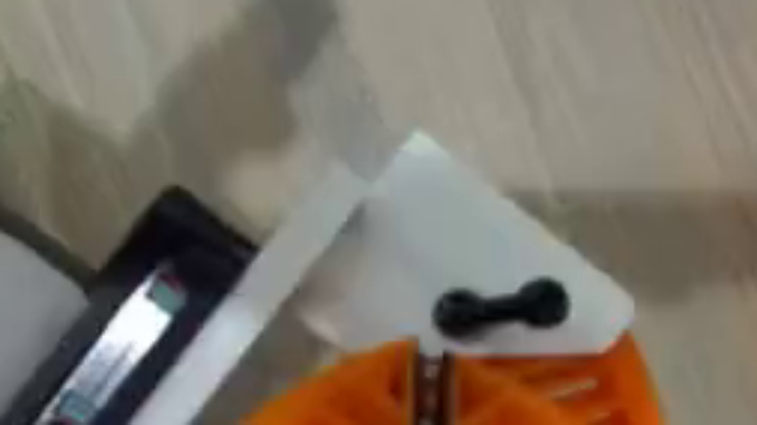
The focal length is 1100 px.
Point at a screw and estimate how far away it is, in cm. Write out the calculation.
Position in the image: (501, 309)
Endpoints: (434, 318), (570, 299)
Size in the image = sqrt((570 - 434)^2 + (318 - 299)^2) = 137 px
Physical size: about 2.3 cm
Distance = focal length * physical size / size in the image = 1100 * 2.3 / 137 = 18.5 cm
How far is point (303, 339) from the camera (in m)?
0.37
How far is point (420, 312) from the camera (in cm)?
18.8
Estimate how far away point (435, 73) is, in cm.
36.2
